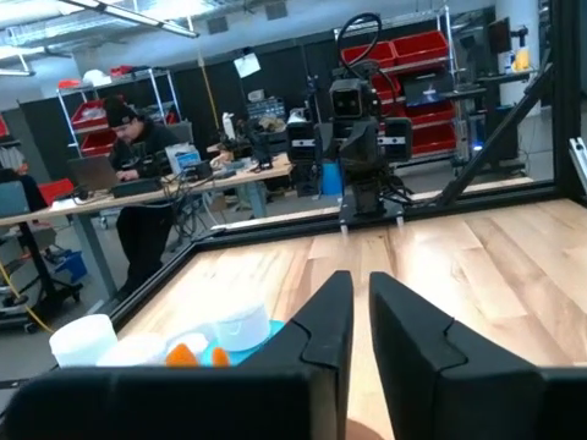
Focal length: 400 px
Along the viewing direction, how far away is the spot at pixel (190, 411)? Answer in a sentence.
That's 36 mm.

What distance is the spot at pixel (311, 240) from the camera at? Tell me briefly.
Somewhere near 761 mm.

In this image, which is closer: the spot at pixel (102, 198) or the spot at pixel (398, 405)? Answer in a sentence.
The spot at pixel (398, 405) is nearer.

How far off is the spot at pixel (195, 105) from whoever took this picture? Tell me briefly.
4738 mm.

